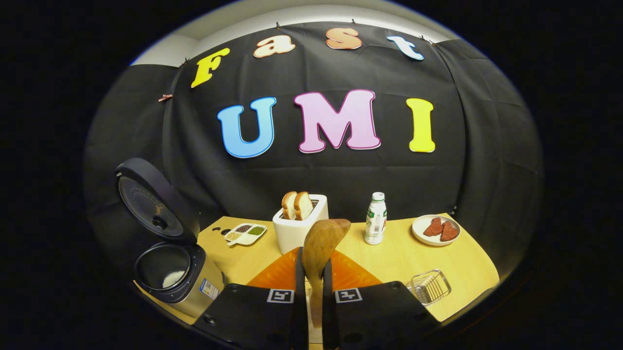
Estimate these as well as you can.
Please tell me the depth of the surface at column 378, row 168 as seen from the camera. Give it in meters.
I'd say 0.639 meters.
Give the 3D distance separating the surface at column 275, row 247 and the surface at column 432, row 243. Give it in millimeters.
They're about 531 millimeters apart.
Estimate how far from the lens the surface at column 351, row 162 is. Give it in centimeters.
Roughly 65.0 centimeters from the viewpoint.
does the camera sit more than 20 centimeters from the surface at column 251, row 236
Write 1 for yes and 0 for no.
1
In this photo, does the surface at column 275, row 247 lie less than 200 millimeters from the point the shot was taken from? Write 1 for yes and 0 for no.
0
